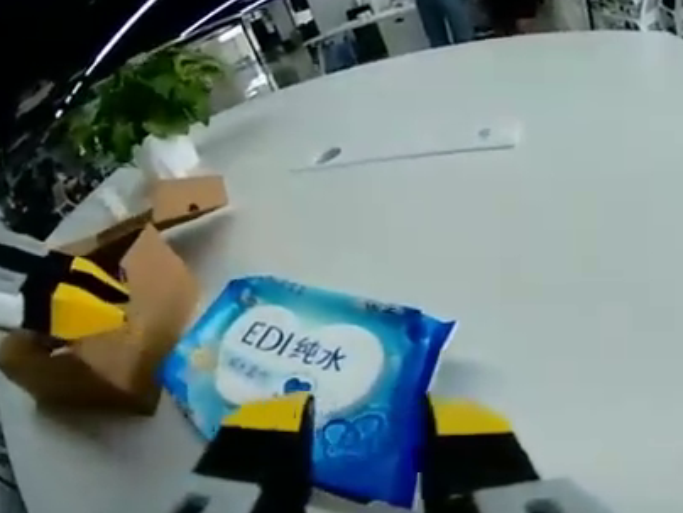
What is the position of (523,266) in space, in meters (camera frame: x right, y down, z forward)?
(0.122, 0.008, 0.217)

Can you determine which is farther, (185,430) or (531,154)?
(531,154)

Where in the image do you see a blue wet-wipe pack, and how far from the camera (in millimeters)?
(318, 371), 182 millimeters

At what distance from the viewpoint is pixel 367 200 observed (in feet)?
1.173

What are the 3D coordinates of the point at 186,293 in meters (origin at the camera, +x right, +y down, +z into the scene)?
(-0.157, 0.039, 0.336)

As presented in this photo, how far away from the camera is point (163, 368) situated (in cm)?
21.5

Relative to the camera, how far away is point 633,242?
0.184m

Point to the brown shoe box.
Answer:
[122,337]

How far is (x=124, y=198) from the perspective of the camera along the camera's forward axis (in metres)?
0.905

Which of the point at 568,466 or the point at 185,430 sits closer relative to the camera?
the point at 568,466

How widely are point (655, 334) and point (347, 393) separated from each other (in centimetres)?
17.4

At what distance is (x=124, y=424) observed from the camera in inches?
9.80

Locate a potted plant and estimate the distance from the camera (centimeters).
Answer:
(147, 100), 59.6 centimeters

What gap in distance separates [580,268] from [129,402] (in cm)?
35.5

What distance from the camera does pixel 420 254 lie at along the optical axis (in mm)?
269

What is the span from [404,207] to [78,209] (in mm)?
1673

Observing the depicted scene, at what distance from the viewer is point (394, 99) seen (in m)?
0.574

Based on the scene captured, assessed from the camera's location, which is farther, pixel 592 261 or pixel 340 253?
pixel 340 253

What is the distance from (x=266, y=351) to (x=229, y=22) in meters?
6.831

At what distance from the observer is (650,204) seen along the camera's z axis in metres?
0.196
